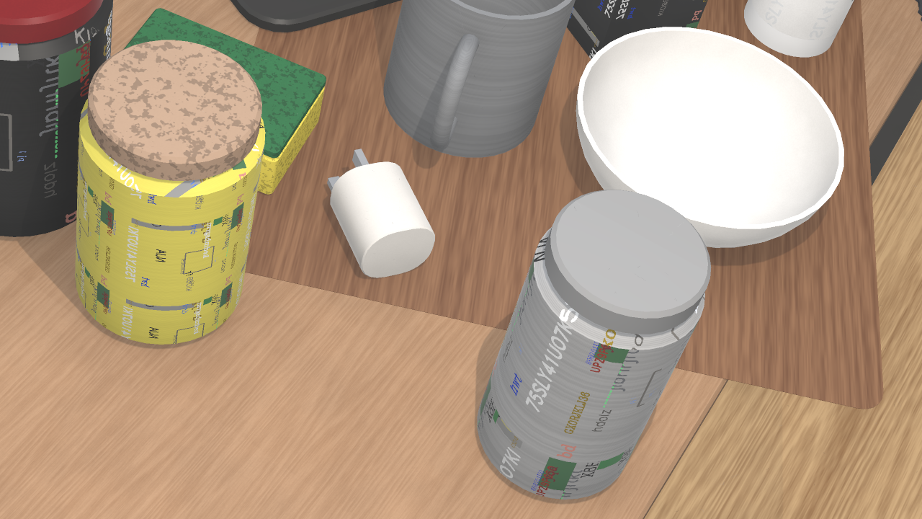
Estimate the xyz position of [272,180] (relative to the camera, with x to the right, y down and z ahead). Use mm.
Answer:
(-99, -41, 866)

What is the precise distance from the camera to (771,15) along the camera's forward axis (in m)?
1.020

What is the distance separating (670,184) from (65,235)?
33.6 centimetres

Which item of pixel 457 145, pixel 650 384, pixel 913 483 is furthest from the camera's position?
pixel 913 483

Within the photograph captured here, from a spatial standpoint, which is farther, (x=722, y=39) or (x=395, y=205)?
(x=722, y=39)

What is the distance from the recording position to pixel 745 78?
95.8 centimetres

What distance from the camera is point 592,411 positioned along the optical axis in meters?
0.727

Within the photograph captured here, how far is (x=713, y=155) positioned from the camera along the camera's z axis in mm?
956

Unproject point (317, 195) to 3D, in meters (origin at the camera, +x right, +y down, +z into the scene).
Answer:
(-0.077, -0.034, 0.882)

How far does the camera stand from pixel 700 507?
1794 mm

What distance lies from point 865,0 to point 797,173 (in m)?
0.209

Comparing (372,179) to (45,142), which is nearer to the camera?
(45,142)

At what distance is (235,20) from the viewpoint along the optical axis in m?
0.956

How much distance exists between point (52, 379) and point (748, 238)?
0.361 meters

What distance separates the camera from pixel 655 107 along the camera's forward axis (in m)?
0.960

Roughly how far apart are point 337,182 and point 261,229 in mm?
48

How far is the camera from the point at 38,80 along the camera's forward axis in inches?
29.14
